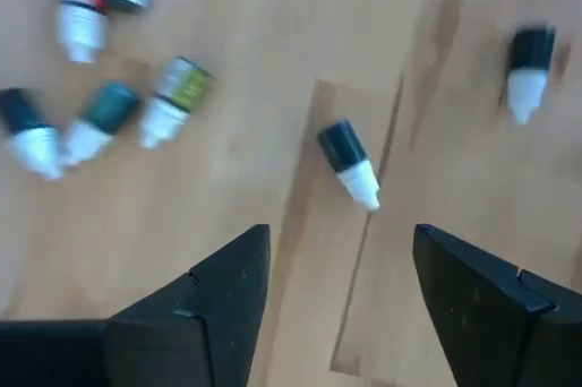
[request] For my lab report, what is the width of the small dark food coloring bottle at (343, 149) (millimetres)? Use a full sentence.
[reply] From the image, the width of the small dark food coloring bottle at (343, 149) is estimated at 17 mm.
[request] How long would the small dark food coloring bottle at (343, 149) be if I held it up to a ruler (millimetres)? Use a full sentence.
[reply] End to end, the small dark food coloring bottle at (343, 149) spans about 49 mm.
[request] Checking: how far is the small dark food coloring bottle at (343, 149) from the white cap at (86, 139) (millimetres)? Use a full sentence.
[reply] From the small dark food coloring bottle at (343, 149) to the white cap at (86, 139) it is 126 mm.
